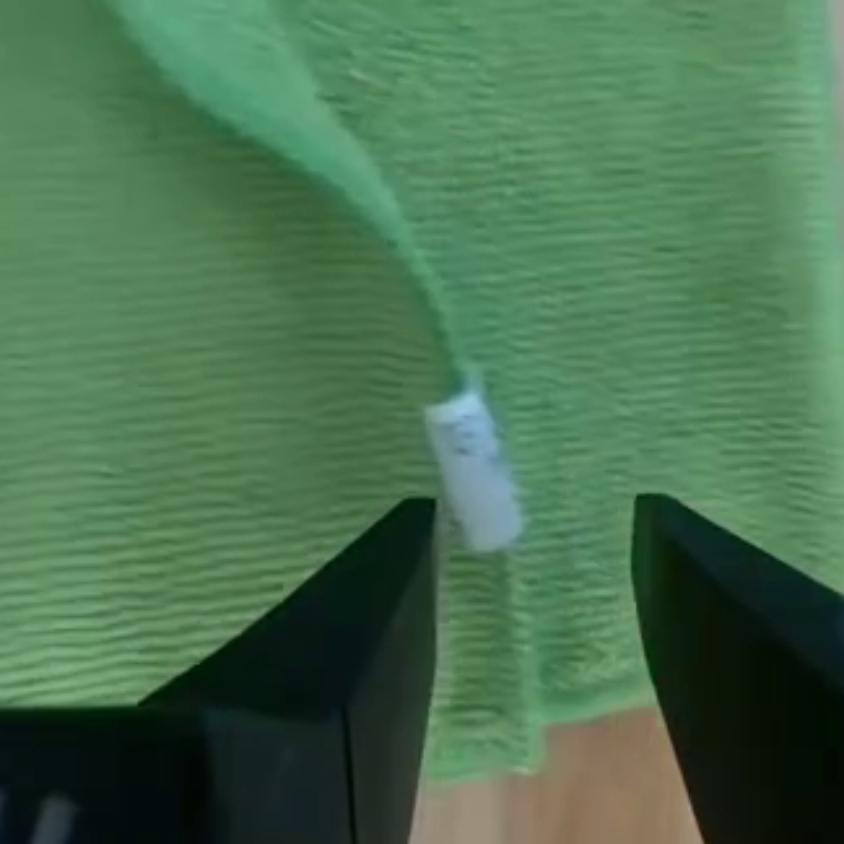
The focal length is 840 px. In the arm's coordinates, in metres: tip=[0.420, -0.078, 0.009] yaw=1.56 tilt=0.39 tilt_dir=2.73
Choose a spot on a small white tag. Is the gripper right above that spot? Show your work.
Small white tag: at (471, 468)
Where the gripper would land: (522, 523)
Gap right in the image ≈ -0.007 m
Gap up in the image ≈ 0.008 m
Image right, in the arm's axes = (cos(yaw), sin(yaw)) = (cos(1.56), sin(1.56)) = (0.011, 1.000)
Image up, in the arm's axes = (-sin(yaw), cos(yaw)) = (-1.000, 0.011)
Move = gap right × image right + gap up × image up = -0.007 × (0.011, 1.000) + 0.008 × (-1.000, 0.011) = (-0.008, -0.007) m
New position = tip + move = (0.420, -0.078) + (-0.008, -0.007) = (0.412, -0.085) m
Distance to move = √((-0.008)² + (-0.007)²) = 0.011 m
Lined up (within 0.02 m)? 0.011 < 0.02, so yes
